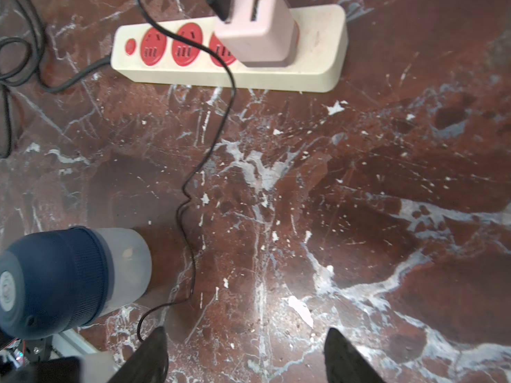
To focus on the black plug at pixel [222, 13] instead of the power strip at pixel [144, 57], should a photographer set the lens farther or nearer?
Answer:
nearer
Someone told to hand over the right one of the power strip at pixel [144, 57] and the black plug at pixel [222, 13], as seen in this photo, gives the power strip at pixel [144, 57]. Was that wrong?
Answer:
yes
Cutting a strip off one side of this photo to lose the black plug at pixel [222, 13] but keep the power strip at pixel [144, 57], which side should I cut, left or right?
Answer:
right
